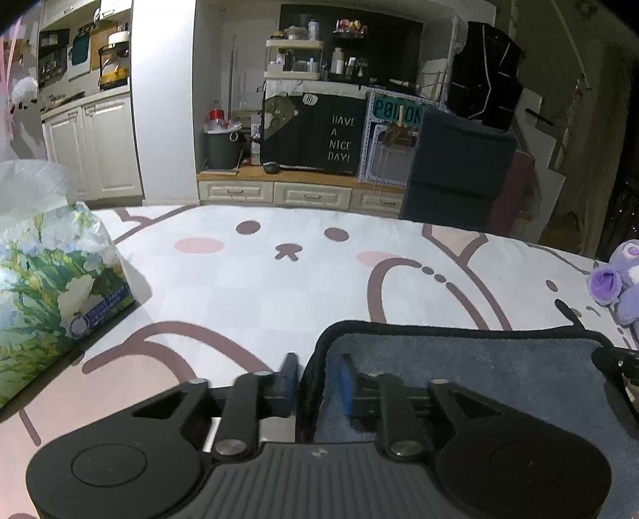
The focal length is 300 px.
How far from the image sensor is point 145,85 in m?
1.237

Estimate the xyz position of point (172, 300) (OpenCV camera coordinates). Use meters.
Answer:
(-0.109, 0.006, 0.205)

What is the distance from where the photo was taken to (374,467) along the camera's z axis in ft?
0.176

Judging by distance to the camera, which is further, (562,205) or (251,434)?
(562,205)

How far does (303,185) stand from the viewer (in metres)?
1.730

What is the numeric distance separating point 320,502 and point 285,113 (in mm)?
1848

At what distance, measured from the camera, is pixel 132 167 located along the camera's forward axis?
5.302 feet

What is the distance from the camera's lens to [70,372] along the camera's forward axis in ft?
0.472

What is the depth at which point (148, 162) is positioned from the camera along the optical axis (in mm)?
1588

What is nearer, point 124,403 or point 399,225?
point 124,403

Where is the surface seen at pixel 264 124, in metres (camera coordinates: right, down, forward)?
(-0.324, -1.006, 1.578)

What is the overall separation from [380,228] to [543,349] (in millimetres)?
202

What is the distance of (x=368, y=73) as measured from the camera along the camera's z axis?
1.425m

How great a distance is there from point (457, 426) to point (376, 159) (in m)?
1.794

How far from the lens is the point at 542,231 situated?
73.61 inches

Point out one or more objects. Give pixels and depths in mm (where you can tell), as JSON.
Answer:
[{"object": "bin", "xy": [222, 145], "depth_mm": 1619}, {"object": "grey towel", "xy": [471, 367], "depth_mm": 175}, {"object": "cartoon-print sheet", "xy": [303, 288], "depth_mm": 228}, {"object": "floral tissue pack", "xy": [48, 279]}]

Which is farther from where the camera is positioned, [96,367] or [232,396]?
[96,367]

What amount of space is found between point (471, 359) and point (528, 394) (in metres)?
0.052
